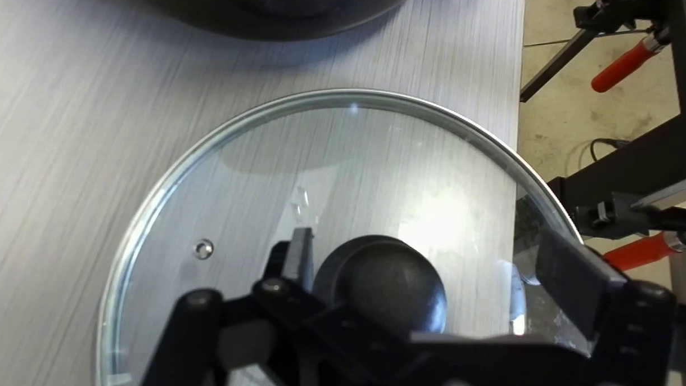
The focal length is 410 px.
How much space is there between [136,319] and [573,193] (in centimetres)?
54.6

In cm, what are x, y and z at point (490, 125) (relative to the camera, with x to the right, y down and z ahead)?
(9.3, -4.3, 26.2)

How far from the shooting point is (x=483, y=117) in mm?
263

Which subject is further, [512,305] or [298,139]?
[298,139]

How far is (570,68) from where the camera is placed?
157.2 cm

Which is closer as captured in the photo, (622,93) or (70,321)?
(70,321)

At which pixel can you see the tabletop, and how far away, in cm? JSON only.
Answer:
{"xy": [58, 117], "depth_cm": 23.7}

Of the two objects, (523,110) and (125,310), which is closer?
(125,310)

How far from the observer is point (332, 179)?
23.9 cm

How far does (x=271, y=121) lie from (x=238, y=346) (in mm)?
161

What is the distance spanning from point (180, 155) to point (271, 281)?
0.489 ft

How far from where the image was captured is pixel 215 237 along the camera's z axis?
0.22 m

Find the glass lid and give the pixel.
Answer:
[362,173]

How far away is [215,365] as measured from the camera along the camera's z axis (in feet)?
0.29

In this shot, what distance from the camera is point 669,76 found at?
1.60 m

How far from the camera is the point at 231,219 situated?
0.23m

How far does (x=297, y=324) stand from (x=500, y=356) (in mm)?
47

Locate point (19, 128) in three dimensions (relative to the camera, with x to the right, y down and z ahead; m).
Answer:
(-0.180, -0.036, 0.232)

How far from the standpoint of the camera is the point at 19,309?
201mm
